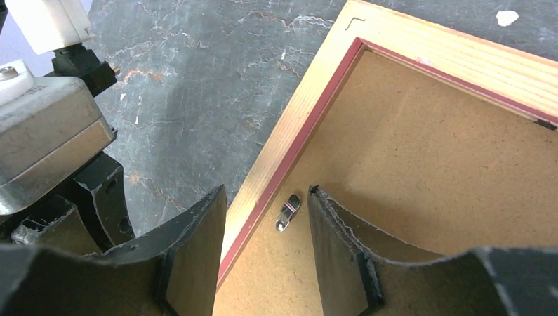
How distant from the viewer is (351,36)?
0.472 feet

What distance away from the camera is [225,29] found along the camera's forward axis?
227 mm

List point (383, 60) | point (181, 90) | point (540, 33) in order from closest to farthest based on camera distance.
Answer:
point (540, 33) → point (383, 60) → point (181, 90)

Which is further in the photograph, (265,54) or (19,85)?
(265,54)

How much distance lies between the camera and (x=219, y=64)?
227 mm

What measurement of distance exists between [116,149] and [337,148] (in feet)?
0.826

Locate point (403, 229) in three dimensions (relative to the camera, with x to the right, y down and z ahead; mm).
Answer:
(55, 32, 137)

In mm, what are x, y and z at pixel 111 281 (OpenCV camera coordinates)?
(-26, 19, 45)

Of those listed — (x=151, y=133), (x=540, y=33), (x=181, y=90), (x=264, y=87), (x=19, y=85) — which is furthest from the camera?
(x=151, y=133)

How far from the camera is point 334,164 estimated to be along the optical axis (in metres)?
0.161

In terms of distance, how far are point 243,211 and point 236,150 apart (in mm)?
49

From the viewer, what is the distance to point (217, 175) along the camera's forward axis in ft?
0.703

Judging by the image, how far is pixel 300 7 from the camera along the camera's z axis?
18.6 centimetres

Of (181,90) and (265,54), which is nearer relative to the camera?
(265,54)

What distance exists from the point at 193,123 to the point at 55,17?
14.1cm

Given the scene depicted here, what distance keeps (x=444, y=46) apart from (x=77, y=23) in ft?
0.448

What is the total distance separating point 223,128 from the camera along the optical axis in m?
0.216

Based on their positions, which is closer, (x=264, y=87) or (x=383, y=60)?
(x=383, y=60)

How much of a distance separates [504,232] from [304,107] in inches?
3.88

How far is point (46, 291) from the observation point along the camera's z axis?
1.34 inches

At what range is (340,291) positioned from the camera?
82 mm

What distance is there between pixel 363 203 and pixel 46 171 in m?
0.128

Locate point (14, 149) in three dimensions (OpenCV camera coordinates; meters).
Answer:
(-0.073, -0.002, 0.081)
